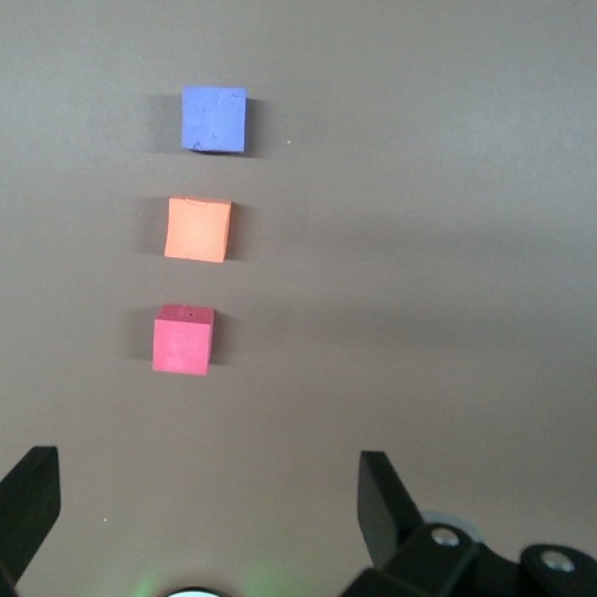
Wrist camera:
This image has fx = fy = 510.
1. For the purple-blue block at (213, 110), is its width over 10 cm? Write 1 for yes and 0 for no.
0
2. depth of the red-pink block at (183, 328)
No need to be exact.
54 cm from the camera.
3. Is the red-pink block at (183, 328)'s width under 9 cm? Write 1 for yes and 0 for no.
1
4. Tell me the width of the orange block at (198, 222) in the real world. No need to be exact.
Roughly 6 cm.
